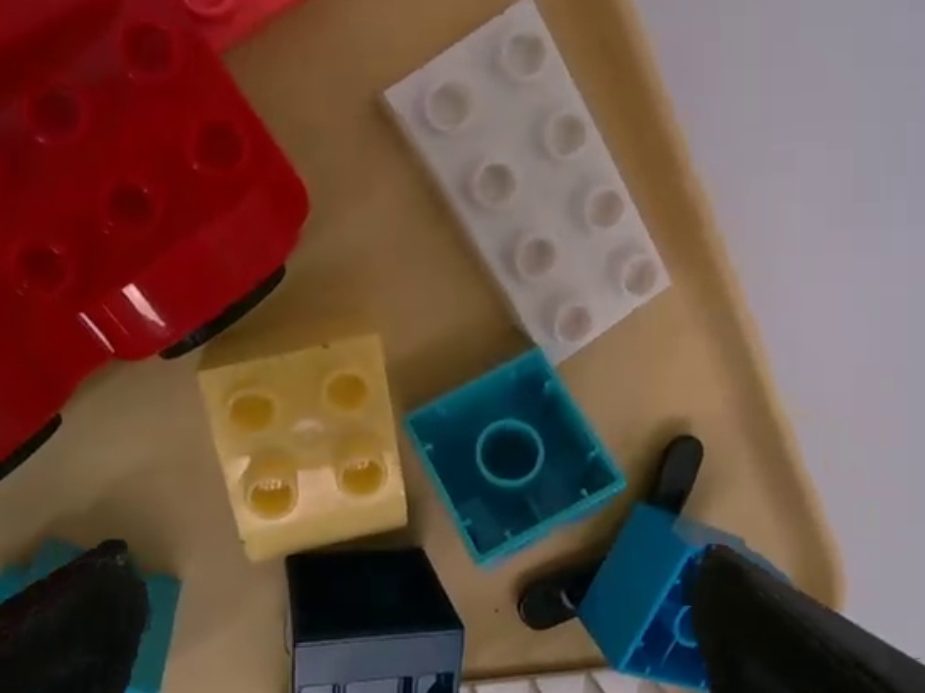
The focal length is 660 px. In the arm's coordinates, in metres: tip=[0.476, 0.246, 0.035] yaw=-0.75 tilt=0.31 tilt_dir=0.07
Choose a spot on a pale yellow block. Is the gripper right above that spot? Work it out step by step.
Pale yellow block: at (326, 495)
Where the gripper would land: (377, 486)
Gap right in the image ≈ -0.009 m
Gap up in the image ≈ -0.002 m
Image right, in the arm's axes = (cos(yaw), sin(yaw)) = (cos(-0.75), sin(-0.75)) = (0.732, -0.682)
Image up, in the arm's axes = (-sin(yaw), cos(yaw)) = (0.682, 0.732)
Move = gap right · image right + gap up · image up = -0.009 · (0.732, -0.682) + (-0.002) · (0.682, 0.732) = (-0.008, 0.005) m
Goal = tip + move = (0.476, 0.246) + (-0.008, 0.005) = (0.468, 0.251) m
Distance to move = √((-0.008)² + 0.005²) = 0.009 m
Lined up (within 0.02 m)? 0.009 < 0.02, so yes
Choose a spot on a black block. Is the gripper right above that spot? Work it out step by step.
Black block: at (375, 623)
Where the gripper would land: (377, 486)
Gap right in the image ≈ -0.002 m
Gap up in the image ≈ -0.026 m
Image right, in the arm's axes = (cos(yaw), sin(yaw)) = (cos(-0.75), sin(-0.75)) = (0.732, -0.682)
Image up, in the arm's axes = (-sin(yaw), cos(yaw)) = (0.682, 0.732)
Move = gap right · image right + gap up · image up = -0.002 · (0.732, -0.682) + (-0.026) · (0.682, 0.732) = (-0.019, -0.018) m
Goal = tip + move = (0.476, 0.246) + (-0.019, -0.018) = (0.457, 0.228) m
Distance to move = √((-0.019)² + (-0.018)²) = 0.026 m
Lined up (within 0.02 m)? 0.026 ≥ 0.02, so no
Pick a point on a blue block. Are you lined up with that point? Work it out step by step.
Blue block: at (658, 591)
Where the gripper would land: (377, 486)
Gap right in the image ≈ 0.060 m
Gap up in the image ≈ -0.029 m
Image right, in the arm's axes = (cos(yaw), sin(yaw)) = (cos(-0.75), sin(-0.75)) = (0.732, -0.682)
Image up, in the arm's axes = (-sin(yaw), cos(yaw)) = (0.682, 0.732)
Move = gap right · image right + gap up · image up = 0.060 · (0.732, -0.682) + (-0.029) · (0.682, 0.732) = (0.024, -0.062) m
Goal = tip + move = (0.476, 0.246) + (0.024, -0.062) = (0.500, 0.184) m
Distance to move = √(0.024² + (-0.062)²) = 0.066 m
Lined up (within 0.02 m)? 0.066 ≥ 0.02, so no
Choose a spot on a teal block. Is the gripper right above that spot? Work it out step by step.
Teal block: at (517, 453)
Where the gripper would land: (377, 486)
Gap right in the image ≈ 0.030 m
Gap up in the image ≈ 0.002 m
Image right, in the arm's axes = (cos(yaw), sin(yaw)) = (cos(-0.75), sin(-0.75)) = (0.732, -0.682)
Image up, in the arm's axes = (-sin(yaw), cos(yaw)) = (0.682, 0.732)
Move = gap right · image right + gap up · image up = 0.030 · (0.732, -0.682) + 0.002 · (0.682, 0.732) = (0.023, -0.019) m
Goal = tip + move = (0.476, 0.246) + (0.023, -0.019) = (0.499, 0.227) m
Distance to move = √(0.023² + (-0.019)²) = 0.030 m
Lined up (within 0.02 m)? 0.030 ≥ 0.02, so no
